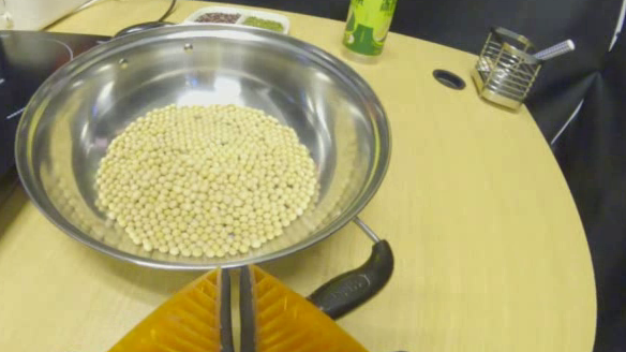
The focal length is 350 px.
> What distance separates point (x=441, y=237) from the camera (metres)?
0.276
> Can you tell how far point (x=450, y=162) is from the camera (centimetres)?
34.9
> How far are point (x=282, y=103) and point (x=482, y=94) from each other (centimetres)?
33.3
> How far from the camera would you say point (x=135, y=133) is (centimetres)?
26.4
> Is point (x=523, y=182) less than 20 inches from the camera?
Yes.
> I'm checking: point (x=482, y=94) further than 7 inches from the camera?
Yes.
